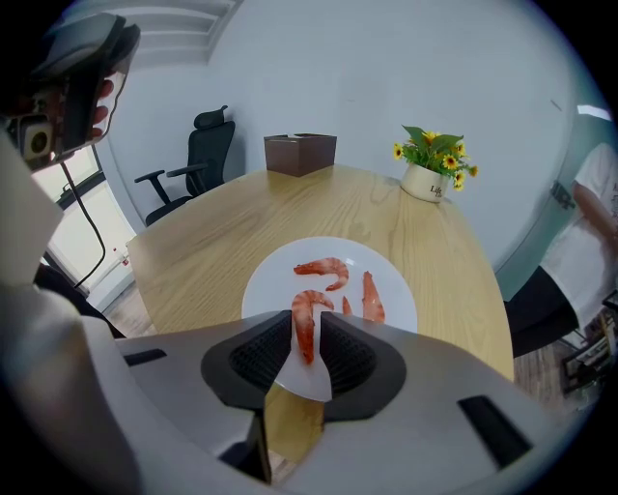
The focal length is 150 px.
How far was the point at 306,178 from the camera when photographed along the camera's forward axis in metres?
0.36

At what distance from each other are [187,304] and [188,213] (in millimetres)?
204

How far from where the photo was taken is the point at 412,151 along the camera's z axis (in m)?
0.28

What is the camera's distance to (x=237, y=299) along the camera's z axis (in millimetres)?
126

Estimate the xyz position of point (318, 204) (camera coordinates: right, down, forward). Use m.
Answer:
(0.019, -0.071, 0.257)

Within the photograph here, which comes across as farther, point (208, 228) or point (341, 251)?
point (208, 228)

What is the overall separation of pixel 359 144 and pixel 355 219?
67.1 cm

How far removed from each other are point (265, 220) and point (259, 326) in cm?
16.8

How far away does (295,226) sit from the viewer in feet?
0.68

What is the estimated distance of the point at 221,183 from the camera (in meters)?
0.98

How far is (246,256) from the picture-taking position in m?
0.17

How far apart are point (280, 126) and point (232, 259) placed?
101.2 centimetres

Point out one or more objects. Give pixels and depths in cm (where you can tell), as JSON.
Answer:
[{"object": "shrimp", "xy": [306, 328]}, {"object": "bench", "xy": [213, 227], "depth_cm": 20.3}, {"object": "white plate", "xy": [272, 283], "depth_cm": 13.5}]

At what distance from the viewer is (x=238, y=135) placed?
100.5cm

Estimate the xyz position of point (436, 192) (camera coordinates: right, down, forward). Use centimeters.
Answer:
(33.0, -13.0, 28.8)

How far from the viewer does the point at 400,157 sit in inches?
10.83

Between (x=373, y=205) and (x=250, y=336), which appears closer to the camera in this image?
(x=250, y=336)

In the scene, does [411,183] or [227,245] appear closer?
[227,245]
